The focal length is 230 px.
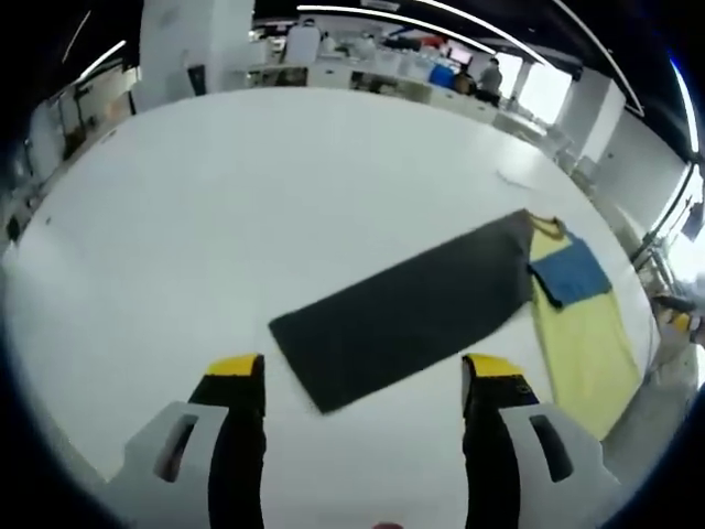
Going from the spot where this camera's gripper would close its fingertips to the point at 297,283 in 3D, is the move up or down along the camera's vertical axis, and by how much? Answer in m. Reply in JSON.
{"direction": "up", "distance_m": 0.027}

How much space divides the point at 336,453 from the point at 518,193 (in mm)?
569

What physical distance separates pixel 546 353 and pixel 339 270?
26.0 cm

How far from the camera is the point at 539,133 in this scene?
2.003m

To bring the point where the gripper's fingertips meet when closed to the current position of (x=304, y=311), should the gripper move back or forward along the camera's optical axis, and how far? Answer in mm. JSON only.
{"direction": "forward", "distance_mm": 66}

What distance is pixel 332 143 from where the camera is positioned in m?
0.404

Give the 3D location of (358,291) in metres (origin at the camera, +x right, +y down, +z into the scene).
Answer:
(-0.003, 0.030, 0.212)

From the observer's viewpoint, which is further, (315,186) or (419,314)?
(315,186)

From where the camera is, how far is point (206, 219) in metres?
0.238

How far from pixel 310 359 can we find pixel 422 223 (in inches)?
8.39

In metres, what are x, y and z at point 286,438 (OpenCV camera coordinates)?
(-0.053, 0.128, 0.124)

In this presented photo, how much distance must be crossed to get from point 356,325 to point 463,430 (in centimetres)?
13.3

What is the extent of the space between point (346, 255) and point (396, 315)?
0.080 meters

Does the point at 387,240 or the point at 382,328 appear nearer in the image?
the point at 382,328

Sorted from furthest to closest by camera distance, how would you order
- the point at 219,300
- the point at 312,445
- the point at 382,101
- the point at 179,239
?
the point at 382,101 > the point at 179,239 > the point at 219,300 > the point at 312,445

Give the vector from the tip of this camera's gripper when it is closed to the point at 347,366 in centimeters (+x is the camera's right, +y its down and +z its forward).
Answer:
(-0.8, 3.3, 4.3)

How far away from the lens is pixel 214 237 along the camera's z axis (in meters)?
0.224

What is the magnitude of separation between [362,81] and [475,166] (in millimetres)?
4291

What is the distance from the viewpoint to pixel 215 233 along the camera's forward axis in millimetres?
228

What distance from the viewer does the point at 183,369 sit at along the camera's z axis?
134mm

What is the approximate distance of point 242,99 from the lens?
590mm

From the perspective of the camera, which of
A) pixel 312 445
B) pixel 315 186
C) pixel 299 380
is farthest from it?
pixel 315 186

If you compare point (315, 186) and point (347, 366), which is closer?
point (347, 366)

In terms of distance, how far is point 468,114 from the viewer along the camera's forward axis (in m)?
1.904

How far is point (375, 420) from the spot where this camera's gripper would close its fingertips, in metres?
0.073

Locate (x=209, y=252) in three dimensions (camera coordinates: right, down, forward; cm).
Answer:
(-16.1, -0.6, 21.0)

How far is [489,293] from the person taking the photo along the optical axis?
9.20 inches
